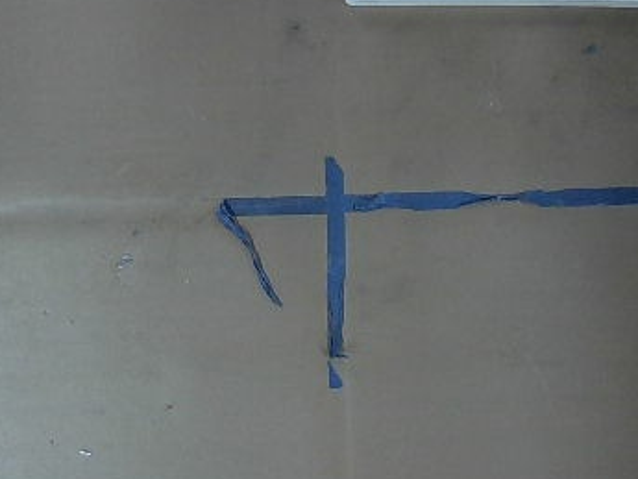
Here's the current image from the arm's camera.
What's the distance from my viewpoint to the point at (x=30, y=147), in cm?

46.8 centimeters.

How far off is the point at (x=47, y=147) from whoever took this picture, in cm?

46.9 centimeters.

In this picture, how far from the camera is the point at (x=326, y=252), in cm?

48.1 centimeters.

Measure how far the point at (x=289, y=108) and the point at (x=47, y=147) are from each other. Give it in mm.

137 millimeters.

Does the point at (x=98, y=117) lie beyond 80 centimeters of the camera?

No.

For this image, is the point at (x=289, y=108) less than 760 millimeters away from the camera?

Yes.

